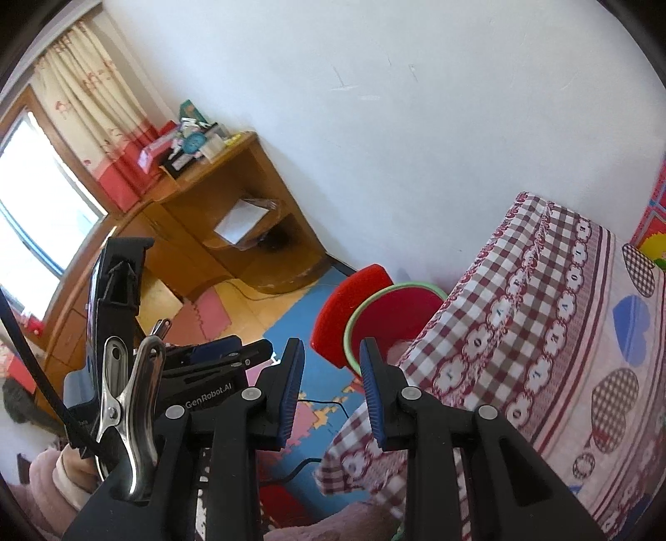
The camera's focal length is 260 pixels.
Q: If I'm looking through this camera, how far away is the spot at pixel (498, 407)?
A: 16.2 centimetres
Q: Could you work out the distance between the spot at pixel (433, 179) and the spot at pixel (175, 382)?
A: 45.8 centimetres
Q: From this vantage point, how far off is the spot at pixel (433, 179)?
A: 40.6 centimetres
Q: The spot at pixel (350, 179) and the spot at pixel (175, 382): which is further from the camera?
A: the spot at pixel (350, 179)
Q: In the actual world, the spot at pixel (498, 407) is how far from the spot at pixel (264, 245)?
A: 144.0 centimetres
